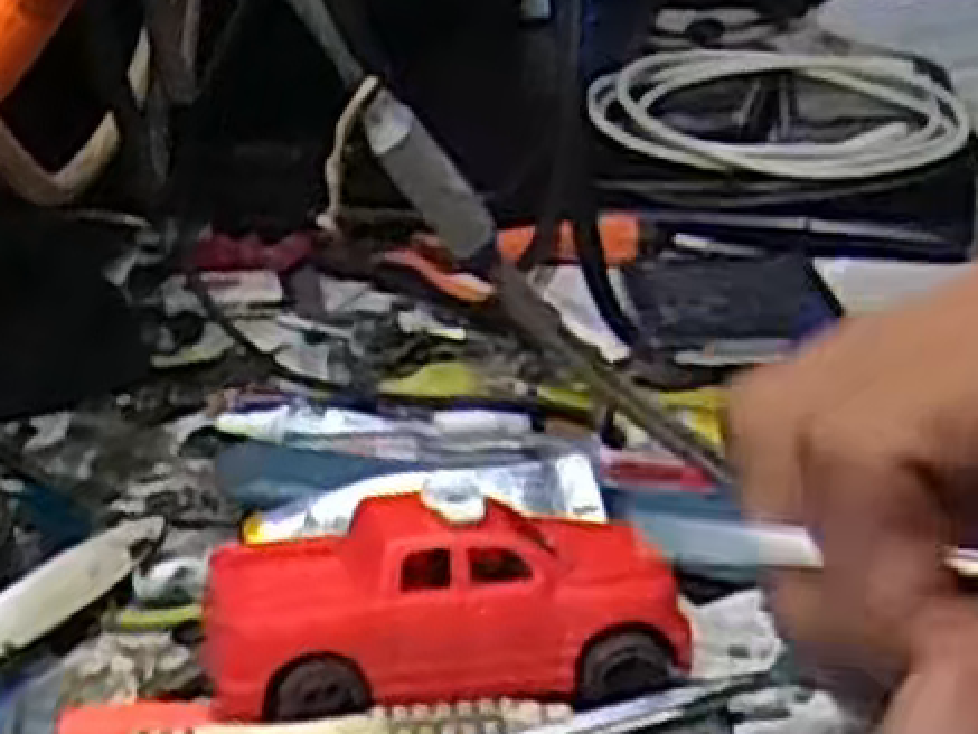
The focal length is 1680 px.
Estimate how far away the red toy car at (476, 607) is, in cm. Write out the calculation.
Edge pixels: (202, 616), (679, 589)
Actual size ~ 9.5 cm
Apparent size = sqrt((679 - 202)**2 + (616 - 589)**2) = 478 px
Depth = focal length * actual size / apparent size = 1680 * 9.5 / 478 = 33.4 cm
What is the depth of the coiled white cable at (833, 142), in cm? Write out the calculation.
Edge pixels: (586, 109), (973, 125)
Actual size ~ 15.7 cm
Apparent size = sqrt((973 - 586)**2 + (125 - 109)**2) = 387 px
Depth = focal length * actual size / apparent size = 1680 * 15.7 / 387 = 68.2 cm
